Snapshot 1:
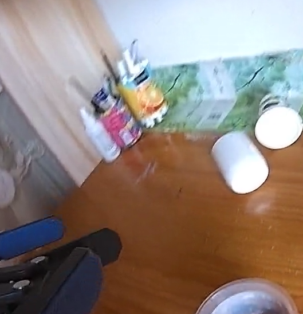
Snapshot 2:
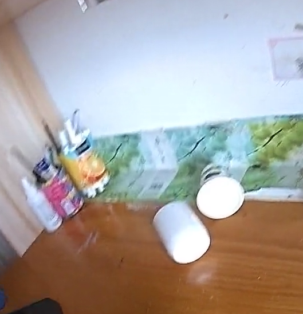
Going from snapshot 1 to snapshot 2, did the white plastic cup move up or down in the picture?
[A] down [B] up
[A]
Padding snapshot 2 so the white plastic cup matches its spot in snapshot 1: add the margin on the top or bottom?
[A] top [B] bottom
[B]
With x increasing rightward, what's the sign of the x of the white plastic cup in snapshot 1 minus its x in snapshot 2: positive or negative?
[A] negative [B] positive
[B]
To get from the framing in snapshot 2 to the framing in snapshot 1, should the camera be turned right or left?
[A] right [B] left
[B]
